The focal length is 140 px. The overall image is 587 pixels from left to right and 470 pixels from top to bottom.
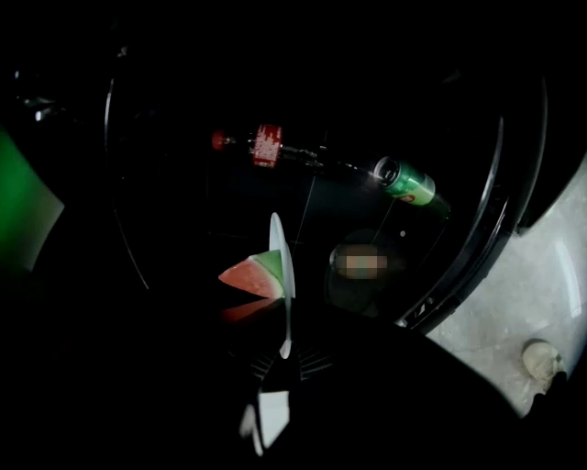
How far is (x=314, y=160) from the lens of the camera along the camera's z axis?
0.581ft

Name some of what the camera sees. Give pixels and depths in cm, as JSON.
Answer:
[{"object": "green can", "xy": [408, 183], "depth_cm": 16.5}]

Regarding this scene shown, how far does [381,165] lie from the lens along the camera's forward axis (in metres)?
0.184

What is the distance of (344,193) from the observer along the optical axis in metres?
0.239

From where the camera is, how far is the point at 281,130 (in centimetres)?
14.9

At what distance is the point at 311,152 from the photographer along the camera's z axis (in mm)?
171

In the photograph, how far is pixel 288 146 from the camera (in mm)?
162

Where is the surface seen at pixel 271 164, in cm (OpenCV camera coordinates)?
(-3.0, -9.2, 17.2)

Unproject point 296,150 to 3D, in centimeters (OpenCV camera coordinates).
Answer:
(0.4, -11.0, 16.7)

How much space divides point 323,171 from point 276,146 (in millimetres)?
81

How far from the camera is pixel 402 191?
0.175 m

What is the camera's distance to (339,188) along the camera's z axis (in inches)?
9.19
